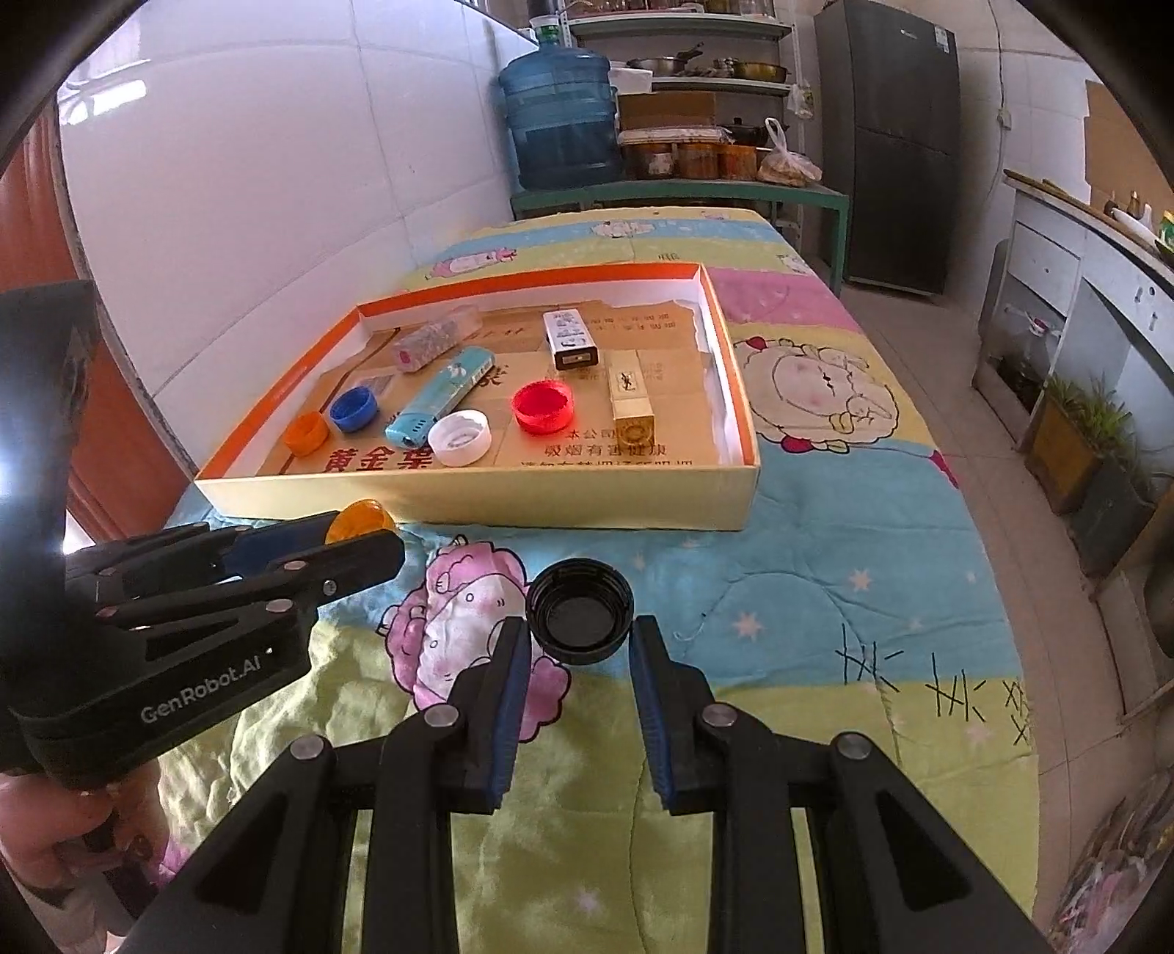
In a list sorted by decreasing x-coordinate, would an object exactly at the image centre come before or after the blue cap @ (356, 405)?

before

Which side of the blue cap @ (356, 405) would I tap, right or left as seen in the image, to move it farther from the red cap @ (544, 405)?

right

